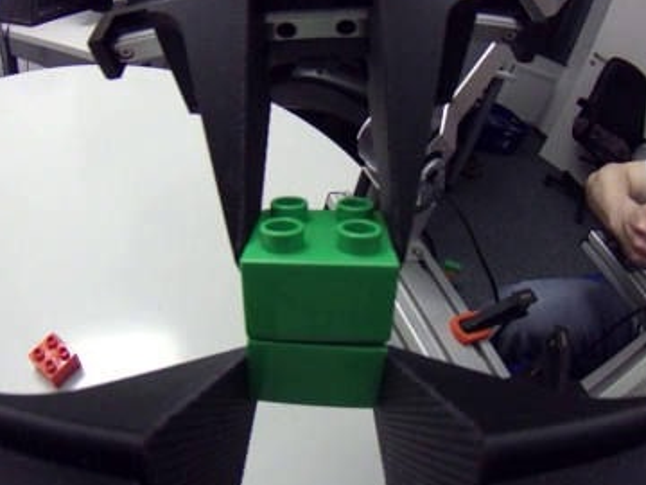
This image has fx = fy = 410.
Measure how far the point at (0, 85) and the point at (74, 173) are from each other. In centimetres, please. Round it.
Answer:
~40 cm
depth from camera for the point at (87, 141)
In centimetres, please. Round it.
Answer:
Close to 50 cm.
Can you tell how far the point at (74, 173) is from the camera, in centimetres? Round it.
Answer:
44 cm, roughly.
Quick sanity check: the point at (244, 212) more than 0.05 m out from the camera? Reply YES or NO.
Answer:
YES
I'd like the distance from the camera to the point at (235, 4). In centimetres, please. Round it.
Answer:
That's 10 cm.
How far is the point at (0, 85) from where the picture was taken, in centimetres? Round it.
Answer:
Roughly 57 cm.
